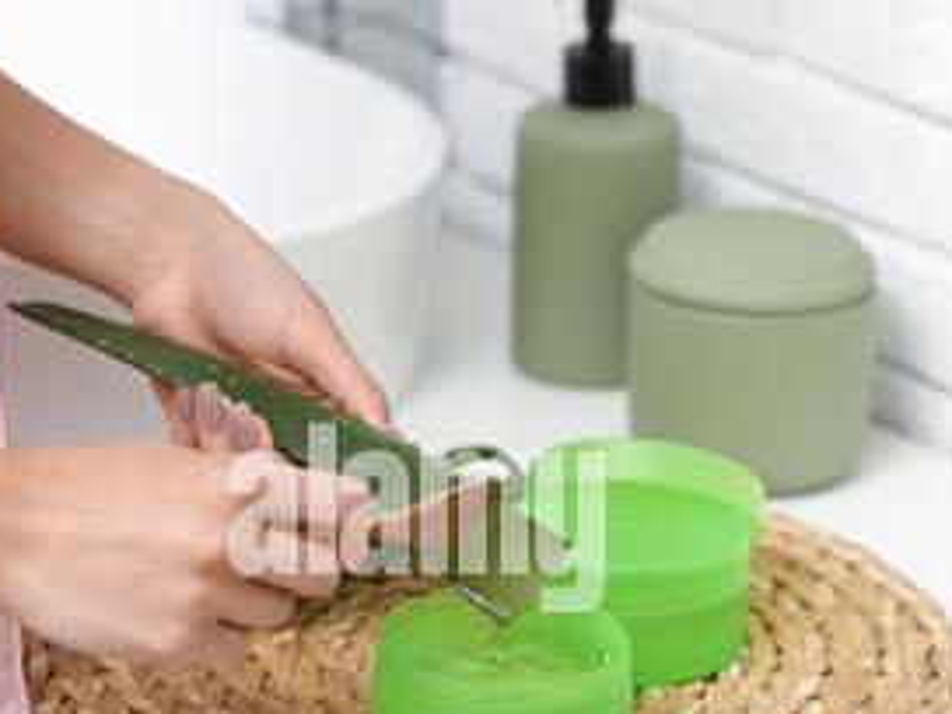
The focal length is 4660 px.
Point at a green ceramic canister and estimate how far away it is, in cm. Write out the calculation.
Position in the image: (754, 341)
Opposite edges: (684, 215), (834, 481)
Size in pixels = √((834 − 684)² + (481 − 215)²) = 305 px
Actual size ≈ 13.0 cm
Distance = focal length × actual size / size in pixels = 4660 × 13.0 / 305 = 198.6 cm
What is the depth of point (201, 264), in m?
1.876
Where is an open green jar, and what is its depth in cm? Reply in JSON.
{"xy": [502, 705], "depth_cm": 174.5}
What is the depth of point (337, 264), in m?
2.002
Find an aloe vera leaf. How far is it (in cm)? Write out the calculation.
Position in the image: (250, 393)
Opposite edges: (15, 306), (449, 484)
Size in pixels = √((449 − 15)² + (484 − 306)²) = 469 px
Actual size ≈ 17.8 cm
Distance = focal length × actual size / size in pixels = 4660 × 17.8 / 469 = 176.9 cm
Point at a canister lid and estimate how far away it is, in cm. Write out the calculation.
Position in the image: (754, 264)
Opposite edges: (631, 257), (873, 271)
Size in pixels = √((873 − 631)² + (271 − 257)²) = 242 px
Actual size ≈ 10.2 cm
Distance = focal length × actual size / size in pixels = 4660 × 10.2 / 242 = 196.4 cm
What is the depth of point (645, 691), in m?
1.854
